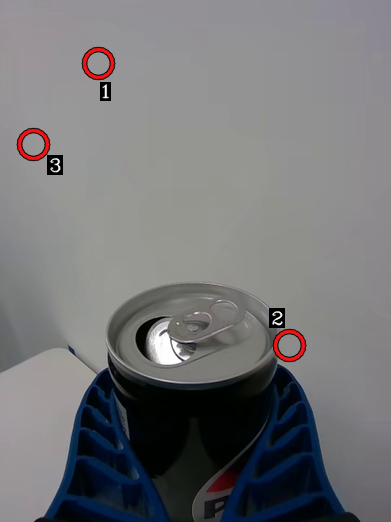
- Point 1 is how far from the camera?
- Around 348 millimetres
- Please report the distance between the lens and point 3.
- Around 511 millimetres
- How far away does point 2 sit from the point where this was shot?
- Around 293 millimetres
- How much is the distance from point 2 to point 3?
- Around 487 millimetres
